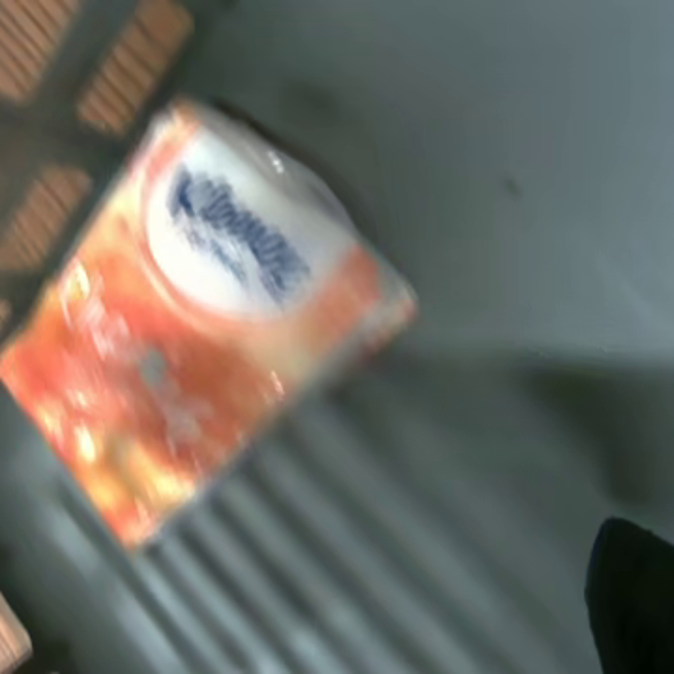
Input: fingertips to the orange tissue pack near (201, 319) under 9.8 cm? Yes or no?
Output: yes
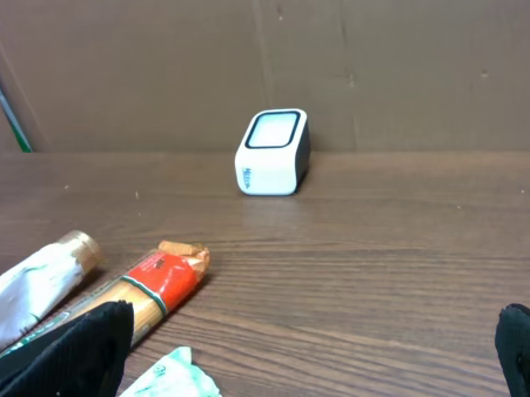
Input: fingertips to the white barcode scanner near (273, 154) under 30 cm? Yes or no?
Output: no
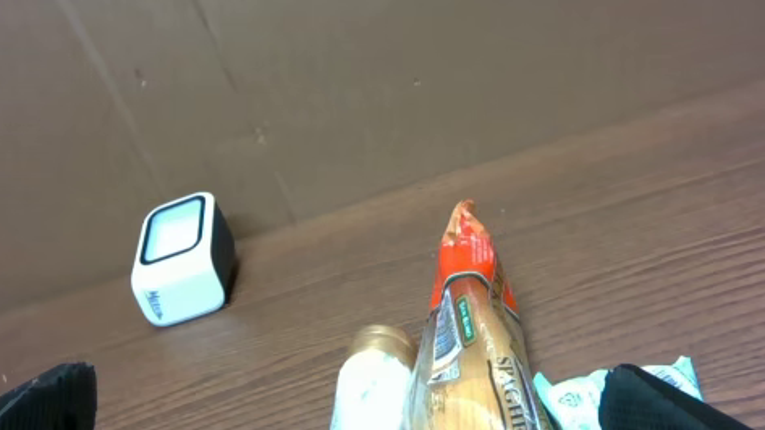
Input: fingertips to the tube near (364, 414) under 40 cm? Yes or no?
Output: yes
